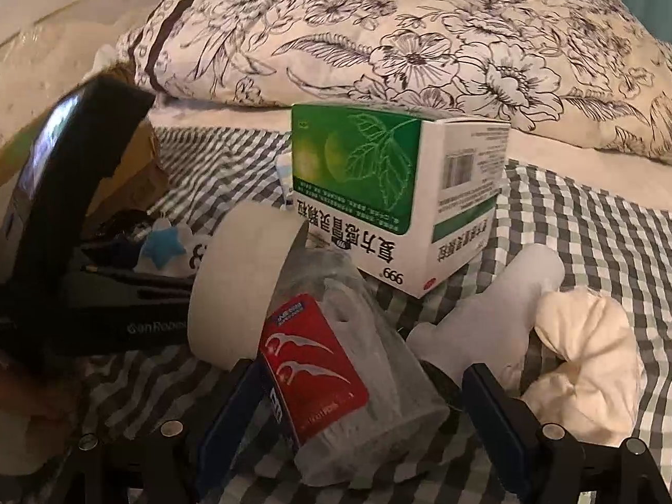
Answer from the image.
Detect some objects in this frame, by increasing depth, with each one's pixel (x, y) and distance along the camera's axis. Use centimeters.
1. cream fabric scrunchie: [594, 394]; 8.9 cm
2. green and white box: [411, 197]; 11.9 cm

